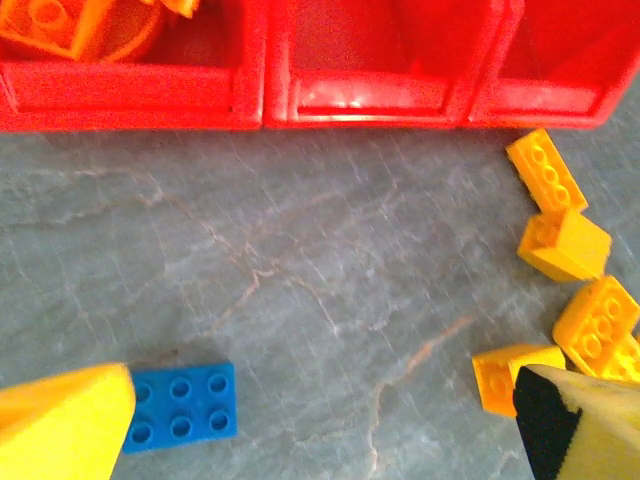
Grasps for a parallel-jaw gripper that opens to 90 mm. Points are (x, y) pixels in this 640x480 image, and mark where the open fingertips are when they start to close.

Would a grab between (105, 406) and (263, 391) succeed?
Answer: Yes

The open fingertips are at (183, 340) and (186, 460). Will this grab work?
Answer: Yes

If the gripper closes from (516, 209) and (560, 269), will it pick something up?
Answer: No

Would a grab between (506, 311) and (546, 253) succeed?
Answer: No

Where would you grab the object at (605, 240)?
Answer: [[530, 292], [559, 199]]

